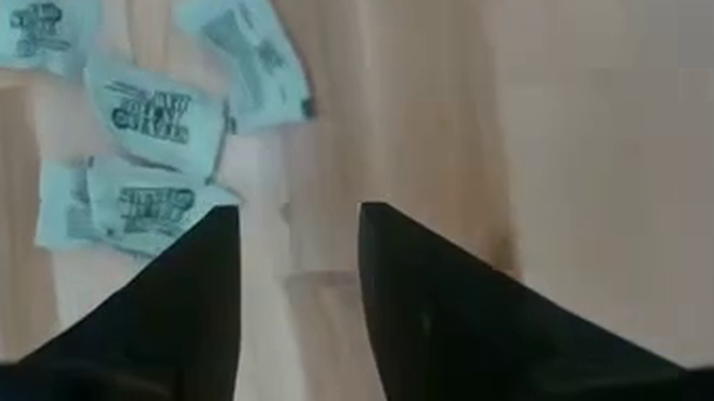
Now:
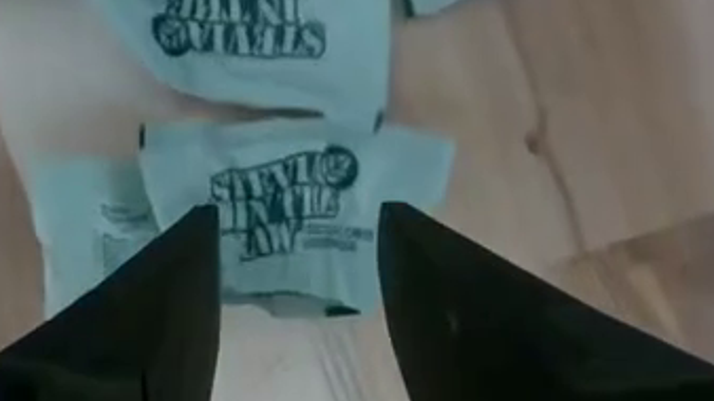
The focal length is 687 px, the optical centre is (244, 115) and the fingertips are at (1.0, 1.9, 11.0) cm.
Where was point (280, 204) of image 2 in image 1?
[151, 210]
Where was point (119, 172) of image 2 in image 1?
[79, 175]
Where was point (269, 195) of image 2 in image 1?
[147, 204]
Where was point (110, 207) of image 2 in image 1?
[74, 191]
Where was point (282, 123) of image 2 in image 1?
[161, 171]
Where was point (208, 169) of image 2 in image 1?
[121, 185]
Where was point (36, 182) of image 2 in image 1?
[43, 172]
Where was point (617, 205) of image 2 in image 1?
[320, 251]
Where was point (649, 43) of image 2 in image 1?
[344, 174]
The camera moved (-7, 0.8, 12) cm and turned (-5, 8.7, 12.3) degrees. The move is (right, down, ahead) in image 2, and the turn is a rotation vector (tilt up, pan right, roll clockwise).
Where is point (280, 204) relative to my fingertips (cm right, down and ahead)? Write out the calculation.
In image 1: (151, 210)
Lens distortion: small
With the camera's turn undone = (151, 210) rotated by (5, -8.7, -12.3) degrees = (61, 181)
Shift in x = 61 - 280 = -219 px
Pixels from centre = 61 - 244 = -183 px
Depth = (focal length * move right - pixels from centre * move ahead) / shift = (687 * (-7) - (-183) * 12) / (-219) = (-4809 - (-2196)) / (-219) = -2613 / (-219) = 11.9 cm
Right of the camera = (x - centre x) * depth / focal length = (280 - 244) * 11.9 / 687 = 0.6 cm
Down from the camera = (y - centre y) * depth / focal length = (204 - 115) * 11.9 / 687 = 1.5 cm
From the fingertips = (right, down, depth) - fingertips = (0.6, 1.5, 11.9) - (1.0, 1.9, 11.0) = (-0.4, -0.4, 0.9) cm
Between the fingers? maybe
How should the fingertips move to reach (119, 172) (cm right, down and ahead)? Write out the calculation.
In image 1: (79, 175)
Lens distortion: small
With the camera's turn undone = (79, 175) rotated by (5, -8.7, -12.3) degrees = (-23, 163)
Shift in x = -23 - 119 = -142 px
Pixels from centre = -23 - 244 = -267 px
Depth = (focal length * move right - pixels from centre * move ahead) / shift = (687 * (-7) - (-267) * 12) / (-142) = (-4809 - (-3204)) / (-142) = -1605 / (-142) = 11.3 cm
Right of the camera = (x - centre x) * depth / focal length = (119 - 244) * 11.3 / 687 = -2.1 cm
Down from the camera = (y - centre y) * depth / focal length = (172 - 115) * 11.3 / 687 = 0.9 cm
From the fingertips = (right, down, depth) - fingertips = (-2.1, 0.9, 11.3) - (1.0, 1.9, 11.0) = (-3.1, -1.0, 0.3) cm
Between the fingers? maybe
